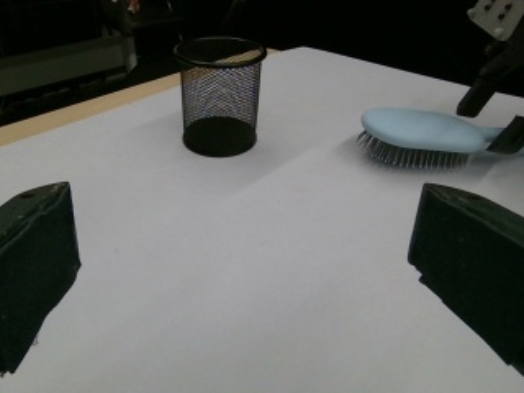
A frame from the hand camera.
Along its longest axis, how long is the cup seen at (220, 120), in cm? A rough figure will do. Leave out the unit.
13
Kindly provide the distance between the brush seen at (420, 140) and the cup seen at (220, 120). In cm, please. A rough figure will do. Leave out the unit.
19
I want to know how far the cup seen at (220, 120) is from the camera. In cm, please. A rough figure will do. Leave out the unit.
35
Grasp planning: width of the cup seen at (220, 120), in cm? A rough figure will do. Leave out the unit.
7
